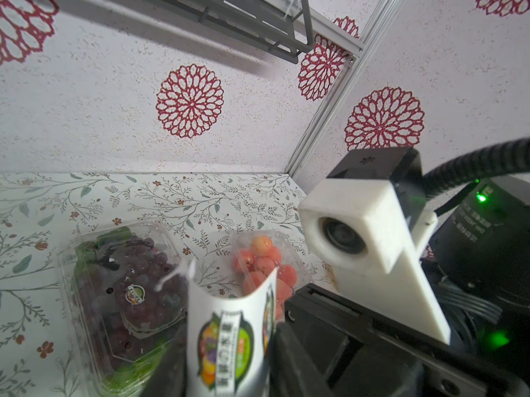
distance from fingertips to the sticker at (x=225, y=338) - 34 mm.
